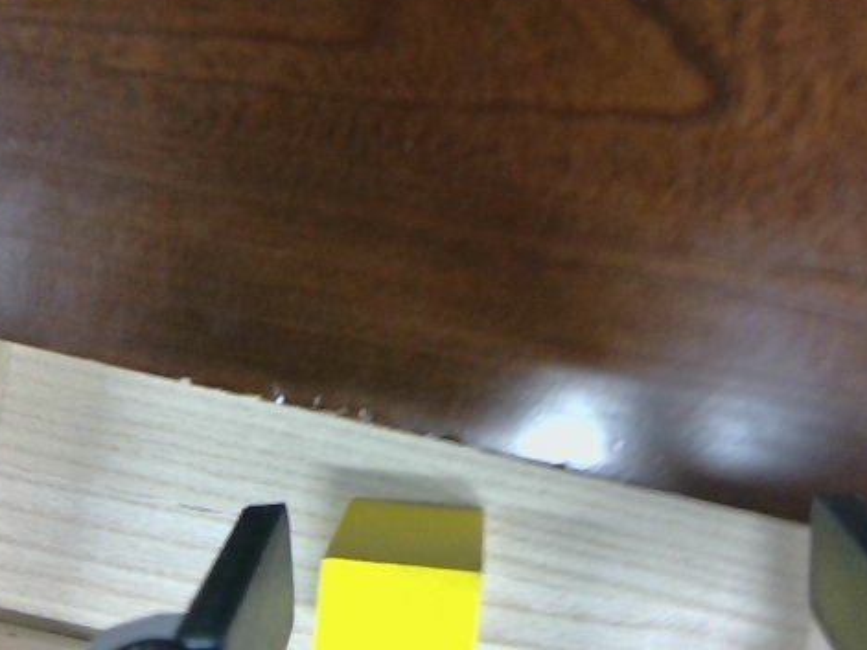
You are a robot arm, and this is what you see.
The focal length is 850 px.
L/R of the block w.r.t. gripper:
Left.
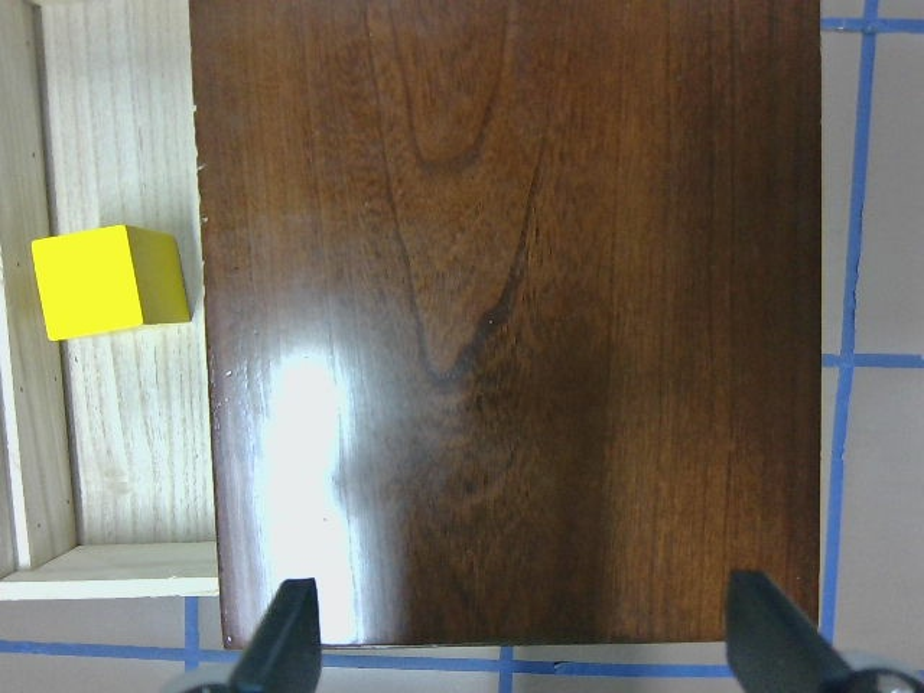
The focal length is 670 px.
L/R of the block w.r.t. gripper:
Left.
